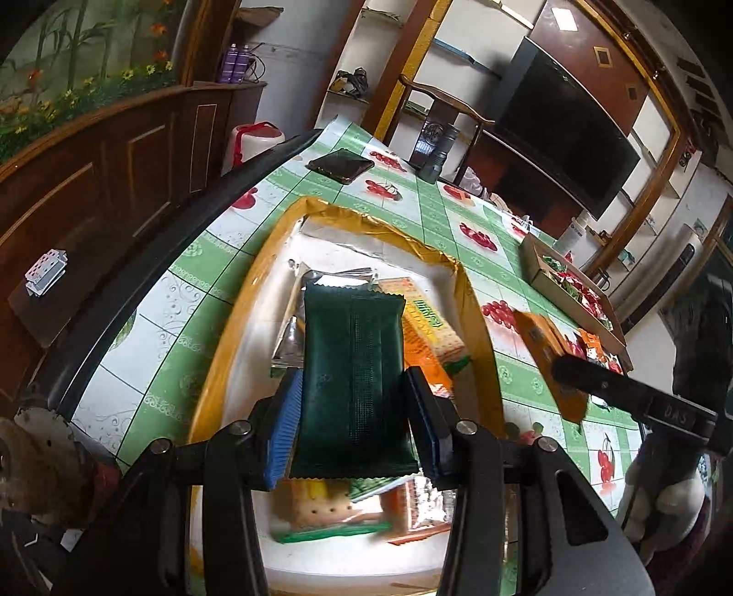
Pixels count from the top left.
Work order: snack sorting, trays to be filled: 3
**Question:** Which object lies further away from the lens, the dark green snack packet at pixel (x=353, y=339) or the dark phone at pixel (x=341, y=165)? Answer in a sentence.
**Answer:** From the camera's viewpoint, the farther of the dark green snack packet at pixel (x=353, y=339) and the dark phone at pixel (x=341, y=165) is the dark phone.

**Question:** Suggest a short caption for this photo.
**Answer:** Sorting wrapped snacks at a table

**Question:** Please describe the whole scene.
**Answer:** A black gripper holds a dark green packet above a white tray with a yellow rim, which has several wrapped snacks in it. The tray is on a table with a green and white checked cloth, and another gripper on the right holds an orange packet. Behind the table are a wooden chair, shelves and a large dark television.

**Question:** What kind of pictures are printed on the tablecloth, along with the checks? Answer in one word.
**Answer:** Fruit

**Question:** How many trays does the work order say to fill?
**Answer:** 3 trays

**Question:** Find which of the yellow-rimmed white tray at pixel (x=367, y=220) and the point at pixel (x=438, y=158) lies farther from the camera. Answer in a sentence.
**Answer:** Of the yellow-rimmed white tray at pixel (x=367, y=220) and the point at pixel (x=438, y=158), the one farther from the camera is the point at pixel (x=438, y=158).

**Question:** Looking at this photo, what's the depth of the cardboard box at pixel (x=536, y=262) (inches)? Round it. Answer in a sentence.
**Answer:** The camera is separated from the cardboard box at pixel (x=536, y=262) by 17 inches.

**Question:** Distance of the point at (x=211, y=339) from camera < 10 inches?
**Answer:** Yes

